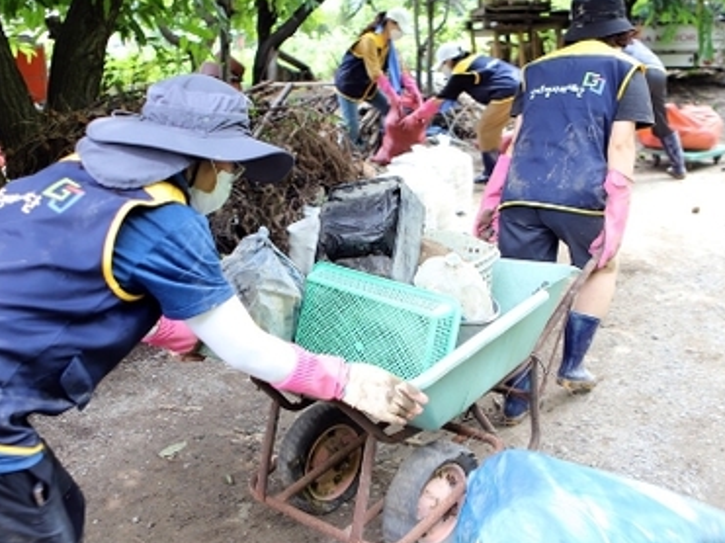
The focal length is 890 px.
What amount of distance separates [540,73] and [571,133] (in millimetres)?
339

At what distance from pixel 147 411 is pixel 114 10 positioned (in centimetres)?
202

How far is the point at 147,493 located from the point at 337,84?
521 centimetres

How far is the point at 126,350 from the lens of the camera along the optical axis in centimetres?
196

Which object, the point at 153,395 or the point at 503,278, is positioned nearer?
the point at 503,278

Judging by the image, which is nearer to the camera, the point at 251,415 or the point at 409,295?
the point at 409,295

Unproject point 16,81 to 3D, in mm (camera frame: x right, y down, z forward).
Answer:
(-1778, -980, 4454)

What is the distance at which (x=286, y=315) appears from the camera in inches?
114

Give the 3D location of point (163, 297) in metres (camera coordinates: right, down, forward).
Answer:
(-0.43, 0.06, 1.88)

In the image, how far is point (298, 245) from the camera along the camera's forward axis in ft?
10.3

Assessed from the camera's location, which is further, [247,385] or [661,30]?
[661,30]

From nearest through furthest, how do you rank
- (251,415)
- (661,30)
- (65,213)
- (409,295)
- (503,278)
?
1. (65,213)
2. (409,295)
3. (503,278)
4. (251,415)
5. (661,30)

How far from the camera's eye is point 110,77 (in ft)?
18.2

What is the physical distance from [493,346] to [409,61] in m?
13.8

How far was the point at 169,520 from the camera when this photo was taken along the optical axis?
11.2ft

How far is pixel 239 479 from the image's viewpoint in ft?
12.1

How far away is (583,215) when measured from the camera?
12.6 ft

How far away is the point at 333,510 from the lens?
11.2 ft

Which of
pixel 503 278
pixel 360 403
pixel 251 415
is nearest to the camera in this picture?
pixel 360 403

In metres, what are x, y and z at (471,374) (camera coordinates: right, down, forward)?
(0.34, 0.32, 2.78)

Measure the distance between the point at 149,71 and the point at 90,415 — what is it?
9.55 ft

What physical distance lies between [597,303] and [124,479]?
223 centimetres

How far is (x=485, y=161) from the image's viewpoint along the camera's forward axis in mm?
8432
